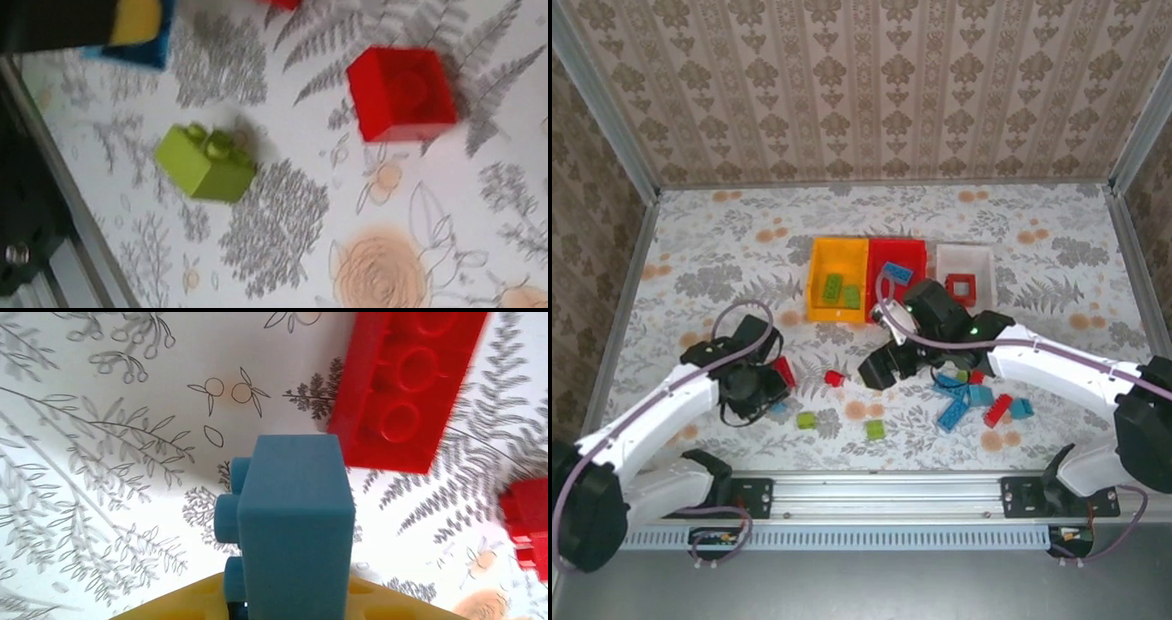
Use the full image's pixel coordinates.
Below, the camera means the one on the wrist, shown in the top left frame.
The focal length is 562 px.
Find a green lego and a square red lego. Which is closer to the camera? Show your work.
Green lego: at (203, 162), depth ≈ 23.9 cm
Square red lego: at (405, 92), depth ≈ 20.4 cm
Comparison: 20.4 < 23.9
Closer to the camera: square red lego
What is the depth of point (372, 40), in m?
0.244
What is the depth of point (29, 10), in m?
0.184
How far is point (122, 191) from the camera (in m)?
0.306
